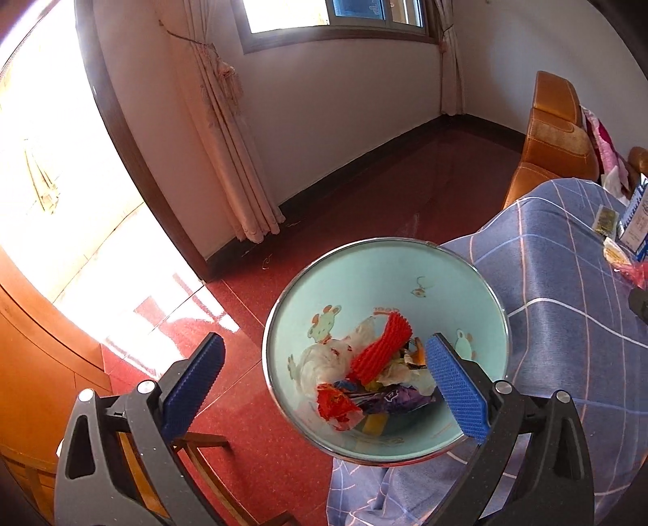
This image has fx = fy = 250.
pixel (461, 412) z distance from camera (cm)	6.7
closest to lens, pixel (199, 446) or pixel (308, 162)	pixel (199, 446)
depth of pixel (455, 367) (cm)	7.7
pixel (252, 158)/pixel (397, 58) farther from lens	pixel (397, 58)
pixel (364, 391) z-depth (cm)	32.8
